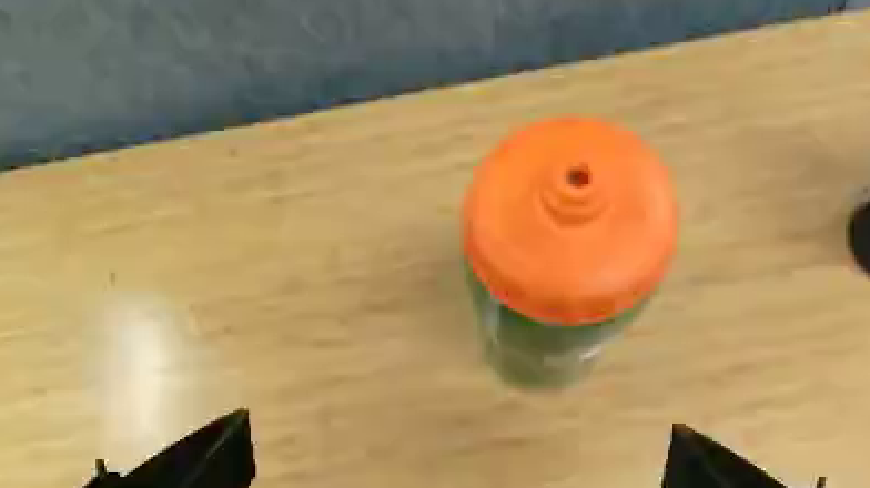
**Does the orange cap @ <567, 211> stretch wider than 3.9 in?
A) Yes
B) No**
B

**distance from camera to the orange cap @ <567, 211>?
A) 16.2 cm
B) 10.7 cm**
A

